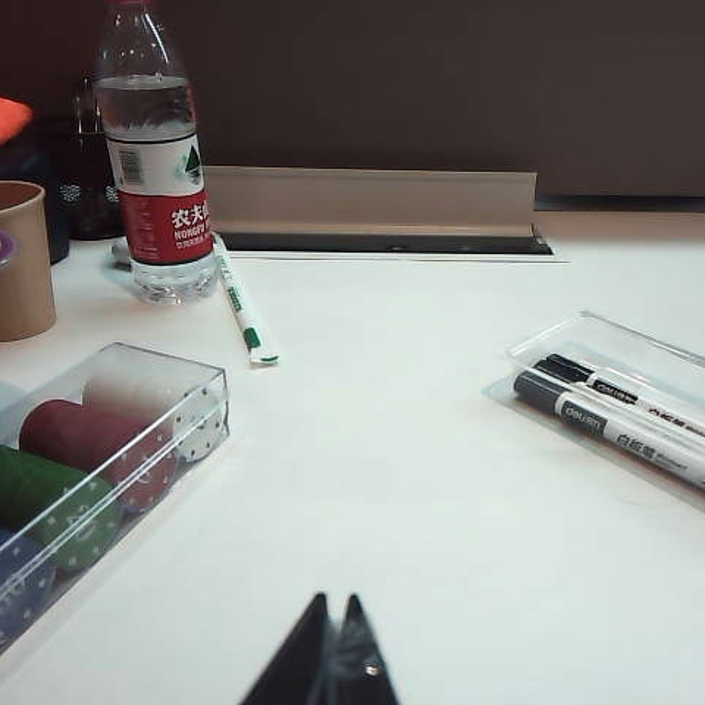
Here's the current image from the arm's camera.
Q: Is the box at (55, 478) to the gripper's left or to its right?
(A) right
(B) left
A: B
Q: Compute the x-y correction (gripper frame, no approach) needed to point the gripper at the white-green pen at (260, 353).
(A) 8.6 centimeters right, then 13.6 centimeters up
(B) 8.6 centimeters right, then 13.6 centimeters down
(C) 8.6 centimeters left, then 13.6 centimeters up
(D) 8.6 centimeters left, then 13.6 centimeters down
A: D
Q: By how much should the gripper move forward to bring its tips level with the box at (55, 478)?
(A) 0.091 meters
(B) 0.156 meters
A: B
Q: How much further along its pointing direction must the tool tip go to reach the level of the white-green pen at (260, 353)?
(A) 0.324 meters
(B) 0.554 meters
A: A
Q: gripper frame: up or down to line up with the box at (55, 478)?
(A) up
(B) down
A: B
